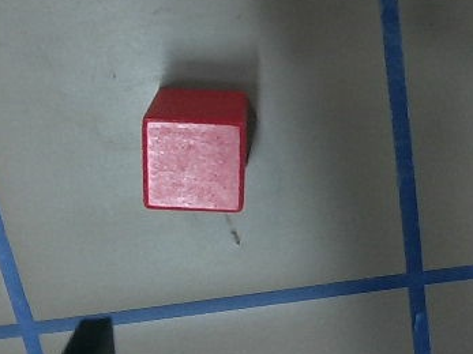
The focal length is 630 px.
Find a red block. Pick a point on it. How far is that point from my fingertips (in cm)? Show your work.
Where the fingertips would meet: pixel (302, 328), depth ~ 16.0 cm
Red block: pixel (192, 127), depth ~ 29.8 cm
Ahead = object depth - fingertip depth = 29.8 - 16.0 = 13.8 cm
Right of the fingertips ~ -4.1 cm
Down from the fingertips ~ -4.5 cm
Total distance = sqrt(ahead**2 + right**2 + down**2) = sqrt(13.8**2 + (-4.1)**2 + (-4.5)**2) = 15.1 cm
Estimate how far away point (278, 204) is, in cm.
36.5
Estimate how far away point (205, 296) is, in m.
0.384
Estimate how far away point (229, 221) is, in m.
0.368
